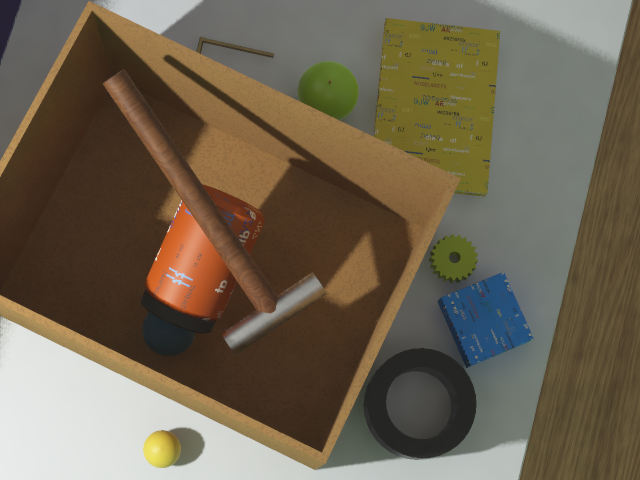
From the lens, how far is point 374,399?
1.424 meters

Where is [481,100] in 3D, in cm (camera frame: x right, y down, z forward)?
(18.3, -15.8, 153.0)

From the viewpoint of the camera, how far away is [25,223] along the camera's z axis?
1.443 m

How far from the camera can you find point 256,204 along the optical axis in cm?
150.5

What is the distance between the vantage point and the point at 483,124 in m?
1.524

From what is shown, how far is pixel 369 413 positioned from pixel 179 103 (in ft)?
1.307

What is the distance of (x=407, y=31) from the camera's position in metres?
1.541

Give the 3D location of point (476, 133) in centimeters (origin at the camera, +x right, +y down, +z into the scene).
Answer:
(17.6, -12.0, 152.2)

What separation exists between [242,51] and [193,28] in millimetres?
62

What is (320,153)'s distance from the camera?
141.6cm

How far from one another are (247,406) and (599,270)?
35.77 inches

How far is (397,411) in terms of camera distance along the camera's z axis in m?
1.471

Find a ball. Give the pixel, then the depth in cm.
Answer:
[165,336], 141.7 cm

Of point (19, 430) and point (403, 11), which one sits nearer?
point (19, 430)

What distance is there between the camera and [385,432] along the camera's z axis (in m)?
1.418

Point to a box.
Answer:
(485, 319)

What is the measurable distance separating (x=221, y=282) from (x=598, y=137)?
48.4cm
